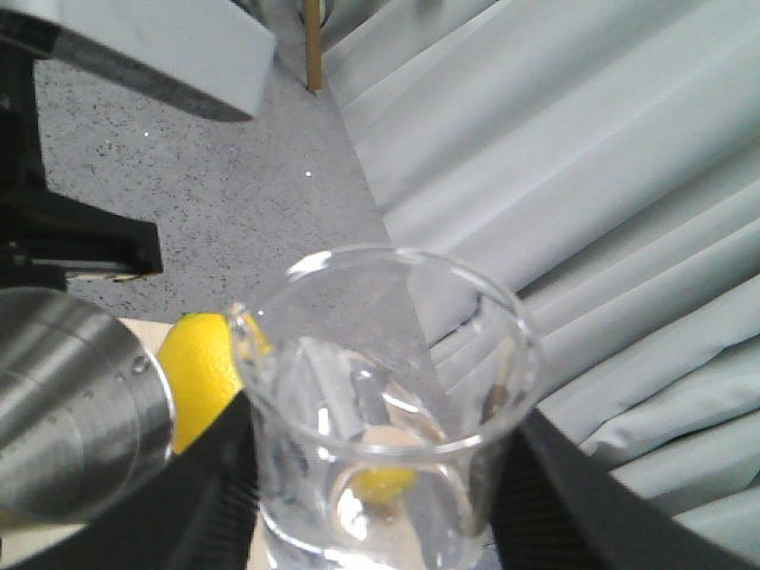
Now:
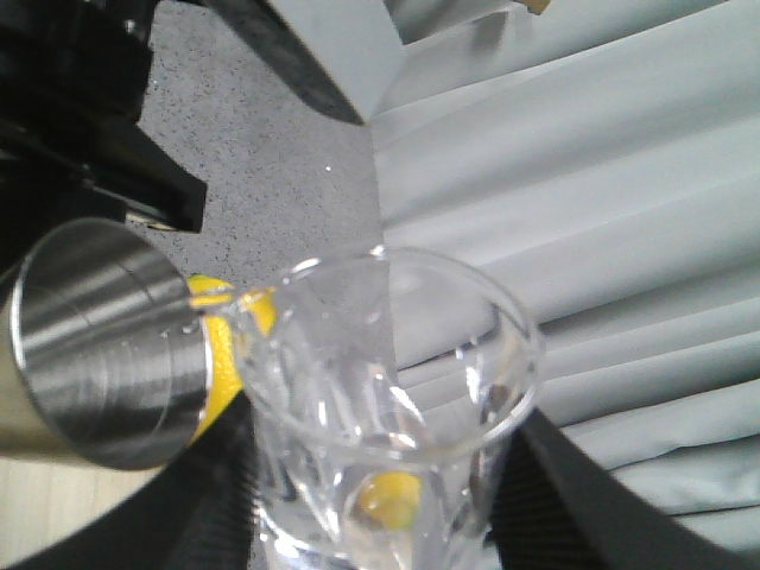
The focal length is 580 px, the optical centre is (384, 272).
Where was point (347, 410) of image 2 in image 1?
moved
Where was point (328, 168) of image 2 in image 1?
[308, 173]
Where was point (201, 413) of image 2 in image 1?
[168, 448]
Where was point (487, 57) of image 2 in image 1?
[436, 15]
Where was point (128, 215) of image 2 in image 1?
[77, 276]
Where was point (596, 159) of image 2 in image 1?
[571, 85]
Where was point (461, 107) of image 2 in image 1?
[423, 74]
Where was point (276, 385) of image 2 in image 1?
moved
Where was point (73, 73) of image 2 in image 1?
moved
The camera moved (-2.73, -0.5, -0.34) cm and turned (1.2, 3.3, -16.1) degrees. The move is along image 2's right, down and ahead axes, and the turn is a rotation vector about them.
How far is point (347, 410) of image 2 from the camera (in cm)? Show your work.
Same point in image 1: it moved, so can't triangulate
Depth by eye ≈ 10.2 cm
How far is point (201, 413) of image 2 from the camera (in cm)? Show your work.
Same point in image 1: (168, 448)
Lens distortion: small
Corrected for the turn = (168, 448) rotated by (-1.2, -3.3, 16.1) degrees = (84, 392)
Shift in x = 84 - 201 = -117 px
Pixels from centre = 84 - 384 = -300 px
Depth = (focal length * move right - pixels from centre * move ahead) / shift = (580 * (-2.73) - (-300) * (-0.34)) / (-117) = (-1583.4 - 102) / (-117) = -1685.4 / (-117) = 14.4 cm
